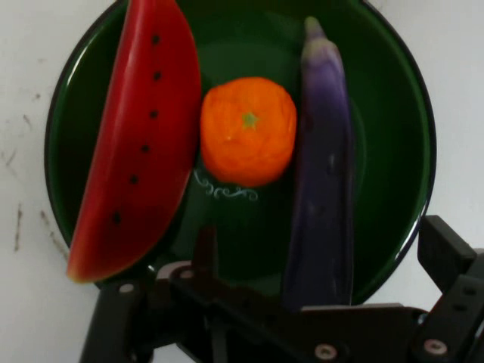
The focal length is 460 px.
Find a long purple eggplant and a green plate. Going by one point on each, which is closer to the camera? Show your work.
Long purple eggplant: pixel (318, 276), depth ≈ 22.1 cm
Green plate: pixel (244, 37), depth ≈ 28.9 cm
Compare the depths: 22.1 < 28.9
Closer: long purple eggplant
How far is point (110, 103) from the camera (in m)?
0.221
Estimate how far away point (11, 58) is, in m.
0.306
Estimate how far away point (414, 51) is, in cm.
28.9
